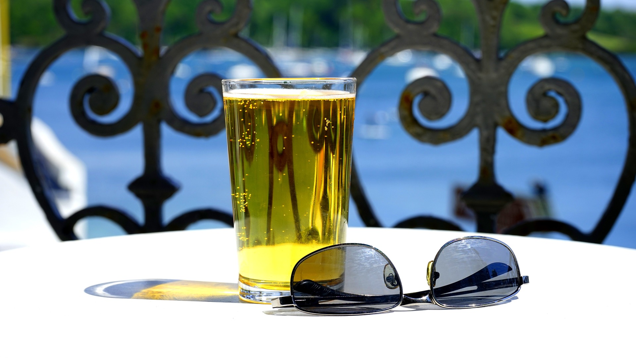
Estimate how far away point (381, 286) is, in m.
1.211
